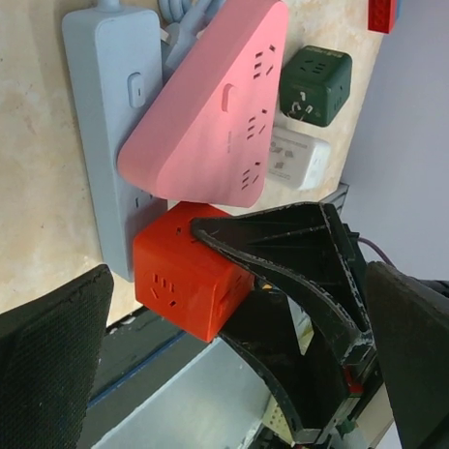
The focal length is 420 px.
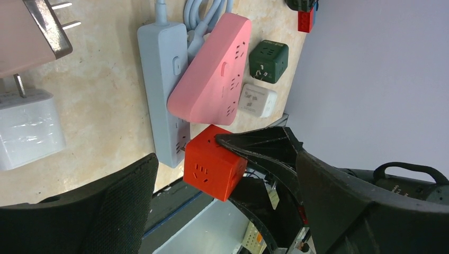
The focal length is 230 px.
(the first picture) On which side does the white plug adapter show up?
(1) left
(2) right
(2)
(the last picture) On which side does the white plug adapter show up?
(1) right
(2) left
(2)
